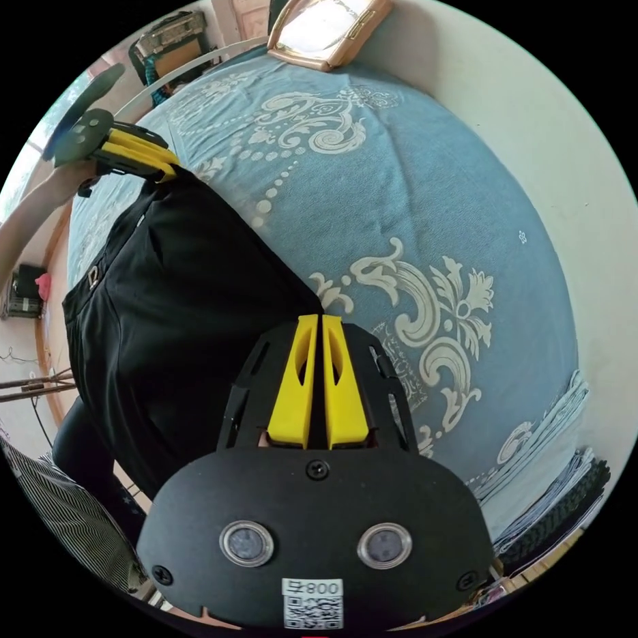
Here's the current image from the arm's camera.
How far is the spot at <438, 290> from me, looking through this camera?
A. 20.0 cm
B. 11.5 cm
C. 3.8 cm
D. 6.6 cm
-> A
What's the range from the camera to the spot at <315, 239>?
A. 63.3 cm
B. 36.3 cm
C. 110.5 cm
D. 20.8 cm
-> D
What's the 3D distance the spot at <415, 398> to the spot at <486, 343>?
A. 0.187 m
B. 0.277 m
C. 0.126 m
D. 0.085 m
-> C
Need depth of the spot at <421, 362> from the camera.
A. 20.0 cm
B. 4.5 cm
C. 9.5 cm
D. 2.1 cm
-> A
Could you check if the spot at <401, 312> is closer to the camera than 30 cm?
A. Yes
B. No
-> A
